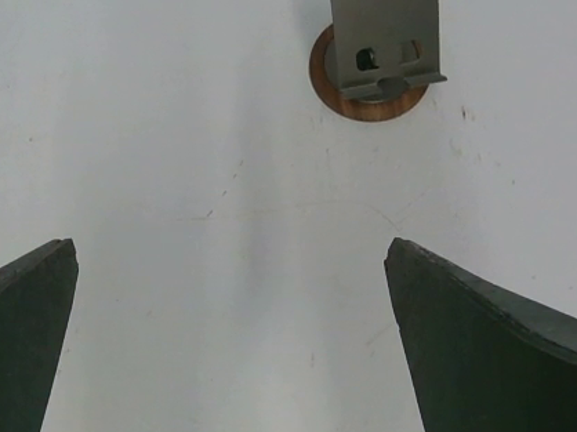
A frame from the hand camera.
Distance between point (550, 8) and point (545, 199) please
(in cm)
Approx. 15.7 centimetres.
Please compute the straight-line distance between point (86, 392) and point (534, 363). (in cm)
Approx. 35.3 centimetres.
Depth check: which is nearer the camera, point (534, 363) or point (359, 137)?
Point (534, 363).
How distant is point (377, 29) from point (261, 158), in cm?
Approx. 12.4 centimetres.
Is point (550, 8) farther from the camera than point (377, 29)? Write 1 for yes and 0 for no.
1
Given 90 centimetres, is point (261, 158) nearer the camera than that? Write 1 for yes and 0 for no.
1
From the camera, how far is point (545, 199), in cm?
Approx. 39.8 centimetres.
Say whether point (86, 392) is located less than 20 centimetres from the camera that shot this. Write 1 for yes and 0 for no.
0
